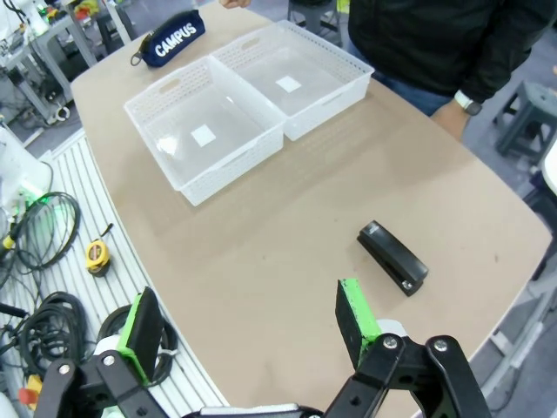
Where along the depth axis is the point at x=244, y=84, counting from the camera in meters? Number only. Answer: 0.548
what depth is the tape measure @ x=97, y=254 at
[meters] Number only. Answer: 0.622
Going by depth from the camera, is the point at x=230, y=246 the nearer one relative to the point at x=244, y=108? Answer: yep
Give me the range from the camera to the point at x=251, y=62. [meters] Number only. Answer: 0.684
closest to cam between the point at x=256, y=141 and the stapler @ x=393, y=256? Answer: stapler @ x=393, y=256
